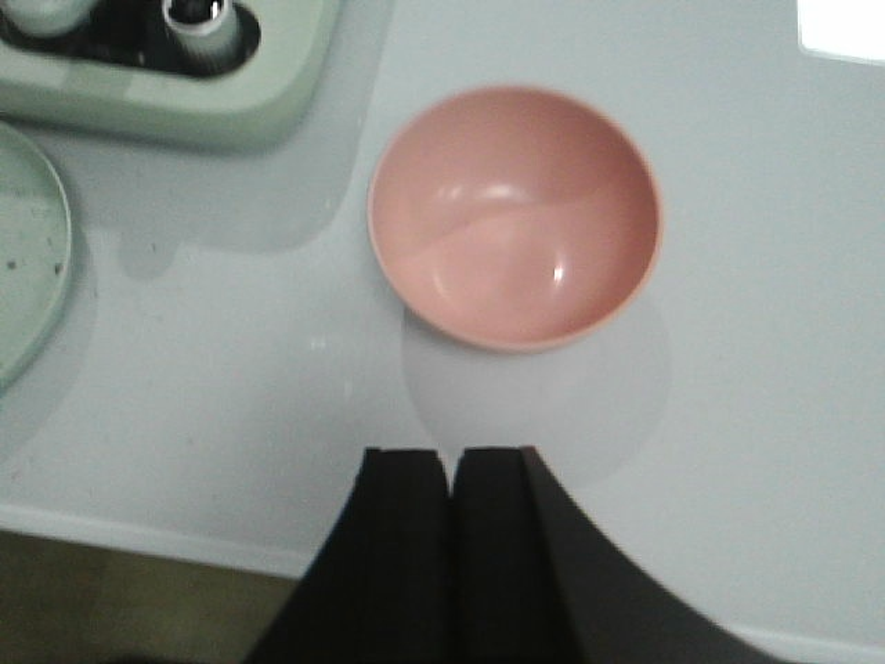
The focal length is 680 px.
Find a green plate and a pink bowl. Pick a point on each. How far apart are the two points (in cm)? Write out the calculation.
Green plate: pixel (35, 213), depth ≈ 36.2 cm
Pink bowl: pixel (515, 224), depth ≈ 35.1 cm
Offset in the image plane ≈ 25.2 cm
Depth offset = 36.2 - 35.1 = 1.1 cm
Distance = √(offset in the image plane² + depth offset²) = √(25.2² + 1.1²) = 25.2 cm
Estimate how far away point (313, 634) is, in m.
0.070
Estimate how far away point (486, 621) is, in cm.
7.5
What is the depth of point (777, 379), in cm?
34.3
